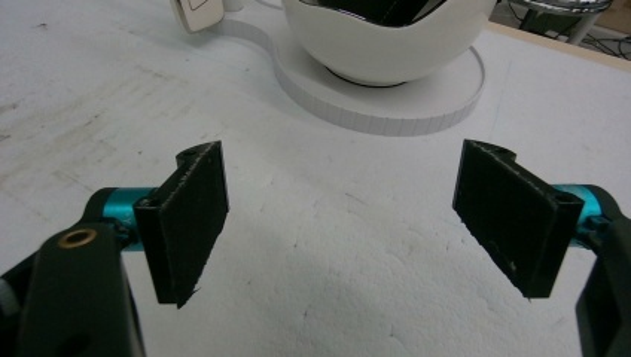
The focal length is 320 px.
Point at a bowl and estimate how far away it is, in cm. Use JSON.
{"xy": [381, 40], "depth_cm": 17.3}
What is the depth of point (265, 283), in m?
0.146
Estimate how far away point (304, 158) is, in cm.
19.6
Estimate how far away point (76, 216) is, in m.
0.161
